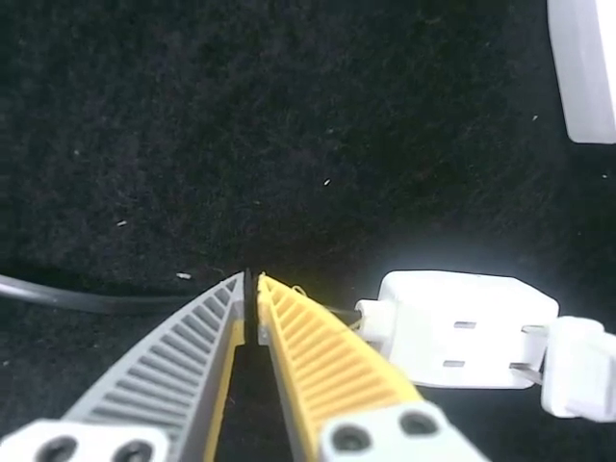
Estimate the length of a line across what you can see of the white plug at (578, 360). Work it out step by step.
Actual size ≈ 2.3 cm
Opposite edges: (578, 318), (578, 417)
Size in pixels = 417 - 318 = 99 px
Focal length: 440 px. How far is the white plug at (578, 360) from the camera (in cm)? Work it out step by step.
Depth = focal length × actual size / size in pixels = 440 × 2.3 / 99 = 10.2 cm
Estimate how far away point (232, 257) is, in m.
0.116
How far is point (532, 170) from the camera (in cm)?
12.7
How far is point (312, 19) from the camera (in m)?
0.106
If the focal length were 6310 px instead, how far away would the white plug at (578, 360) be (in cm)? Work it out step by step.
Depth = focal length × actual size / size in pixels = 6310 × 2.3 / 99 = 146.6 cm
